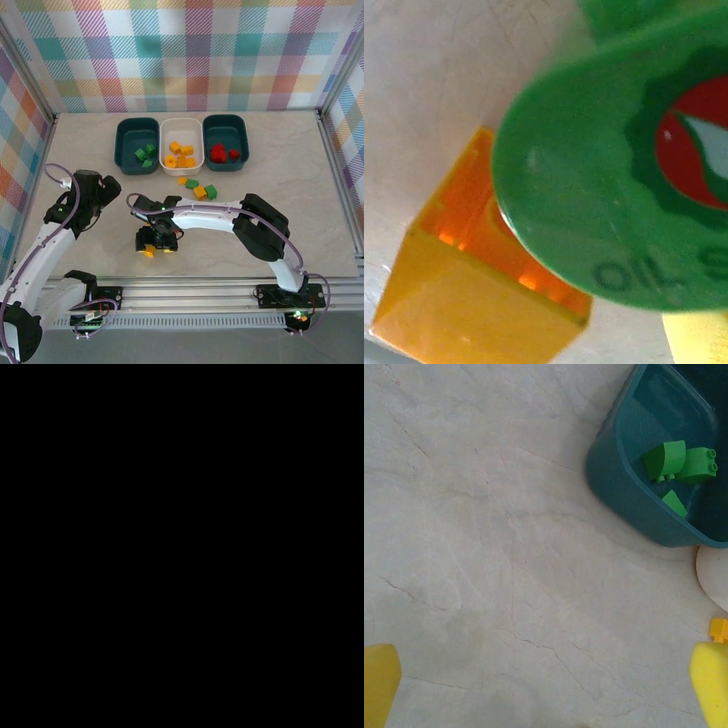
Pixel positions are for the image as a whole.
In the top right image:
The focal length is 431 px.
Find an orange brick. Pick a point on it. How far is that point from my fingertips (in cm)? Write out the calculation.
Where the fingertips would meet: at (508, 294), depth ≈ 9.3 cm
Orange brick: at (475, 317), depth ≈ 7.9 cm
Ahead = object depth - fingertip depth = 7.9 - 9.3 = -1.4 cm
Right of the fingertips ≈ -0.7 cm
Down from the fingertips ≈ -0.1 cm
Total distance = √(ahead² + right² + down²) = √((-1.4)² + (-0.7)² + (-0.1)²) = 1.6 cm
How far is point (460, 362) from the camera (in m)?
0.09
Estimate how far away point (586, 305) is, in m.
0.07
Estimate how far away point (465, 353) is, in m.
0.08
